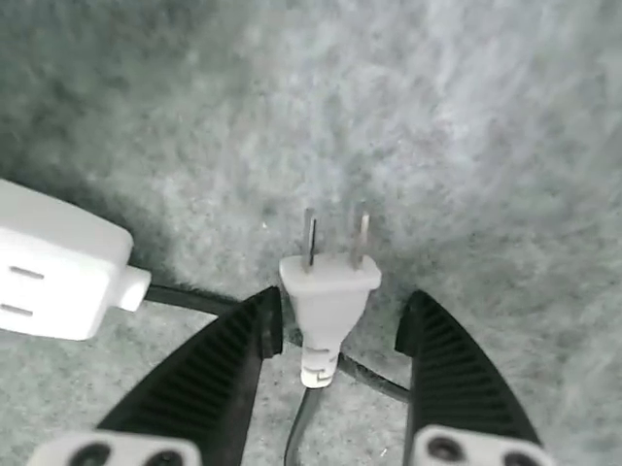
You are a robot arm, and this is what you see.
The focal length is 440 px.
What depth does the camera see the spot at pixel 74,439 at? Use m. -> The camera is 0.074 m from the spot at pixel 74,439.
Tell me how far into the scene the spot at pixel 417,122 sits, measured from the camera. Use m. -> It's 0.105 m away.
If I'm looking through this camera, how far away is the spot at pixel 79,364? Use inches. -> The camera is 5.8 in from the spot at pixel 79,364.
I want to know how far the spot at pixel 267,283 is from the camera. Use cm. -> It's roughly 12.8 cm from the lens.
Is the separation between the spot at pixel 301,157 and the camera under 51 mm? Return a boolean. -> False
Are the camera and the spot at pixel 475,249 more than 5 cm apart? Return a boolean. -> True
